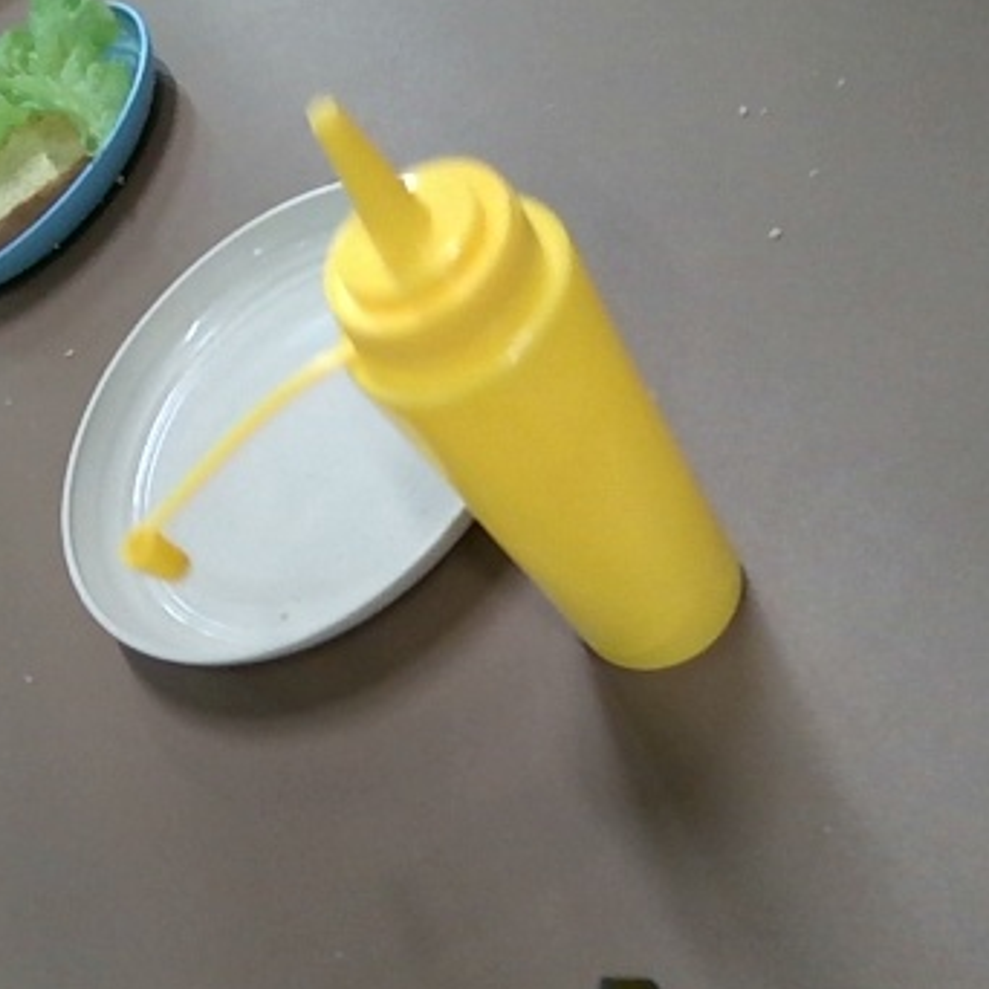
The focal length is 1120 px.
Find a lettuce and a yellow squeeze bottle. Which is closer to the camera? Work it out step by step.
Lettuce: at (47, 67), depth ≈ 59.0 cm
Yellow squeeze bottle: at (472, 316), depth ≈ 19.0 cm
Compare the depths: 19.0 < 59.0
Closer to the camera: yellow squeeze bottle
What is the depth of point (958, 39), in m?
0.342
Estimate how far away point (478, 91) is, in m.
0.452
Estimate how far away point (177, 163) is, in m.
0.550
